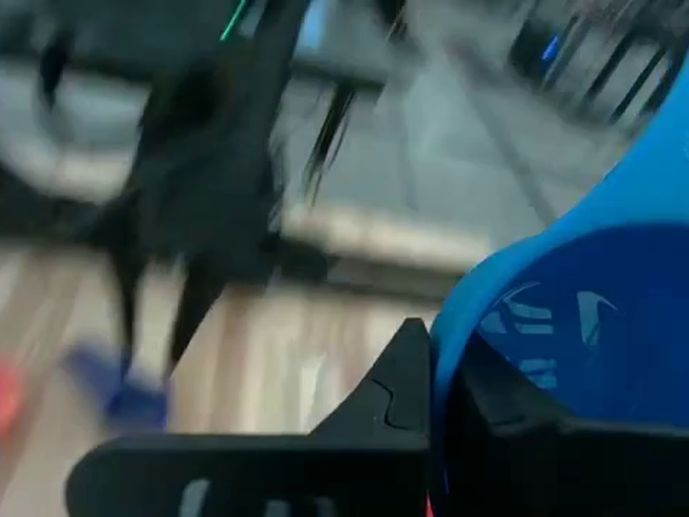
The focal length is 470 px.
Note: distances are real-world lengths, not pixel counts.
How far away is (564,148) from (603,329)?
14.660 feet

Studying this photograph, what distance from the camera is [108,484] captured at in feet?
0.116

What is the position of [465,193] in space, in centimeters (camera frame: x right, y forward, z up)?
(79.3, 298.4, 42.3)

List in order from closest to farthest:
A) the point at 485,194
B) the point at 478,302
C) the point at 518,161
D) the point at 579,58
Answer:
the point at 478,302 → the point at 485,194 → the point at 518,161 → the point at 579,58

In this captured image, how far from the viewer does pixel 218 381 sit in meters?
0.472

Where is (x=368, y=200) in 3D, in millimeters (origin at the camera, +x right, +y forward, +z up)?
(137, 2593, 321)

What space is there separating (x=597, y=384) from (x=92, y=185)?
2.085ft

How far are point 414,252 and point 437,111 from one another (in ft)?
11.316

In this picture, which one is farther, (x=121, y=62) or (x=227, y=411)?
(x=227, y=411)

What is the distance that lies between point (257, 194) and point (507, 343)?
0.455 feet

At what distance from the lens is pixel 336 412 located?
0.212 ft

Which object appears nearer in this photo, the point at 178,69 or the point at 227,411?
the point at 178,69

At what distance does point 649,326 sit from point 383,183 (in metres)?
2.709

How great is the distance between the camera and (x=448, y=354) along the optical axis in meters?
0.081

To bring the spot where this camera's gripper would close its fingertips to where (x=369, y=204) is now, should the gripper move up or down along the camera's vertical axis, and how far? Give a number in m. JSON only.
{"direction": "up", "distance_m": 0.315}

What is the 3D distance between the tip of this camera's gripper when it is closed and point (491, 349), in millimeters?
25

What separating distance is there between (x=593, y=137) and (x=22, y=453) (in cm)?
506.9

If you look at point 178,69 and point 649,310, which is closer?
point 649,310

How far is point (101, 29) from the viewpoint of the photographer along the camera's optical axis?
0.632 ft

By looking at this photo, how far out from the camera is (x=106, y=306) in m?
0.503

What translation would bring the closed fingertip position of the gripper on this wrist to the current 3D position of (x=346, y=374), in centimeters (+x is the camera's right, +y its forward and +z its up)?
(-1.5, 41.2, -10.9)

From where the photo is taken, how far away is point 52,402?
416 mm

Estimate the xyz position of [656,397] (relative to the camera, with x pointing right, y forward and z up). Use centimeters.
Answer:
(8.4, 11.8, -3.7)

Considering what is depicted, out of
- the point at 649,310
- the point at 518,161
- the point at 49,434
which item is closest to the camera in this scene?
the point at 649,310

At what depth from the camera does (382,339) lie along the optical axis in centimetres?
56.9

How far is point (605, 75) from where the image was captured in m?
4.745

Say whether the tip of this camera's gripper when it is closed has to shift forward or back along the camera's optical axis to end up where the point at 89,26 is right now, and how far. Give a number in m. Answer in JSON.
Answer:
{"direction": "forward", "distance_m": 0.085}
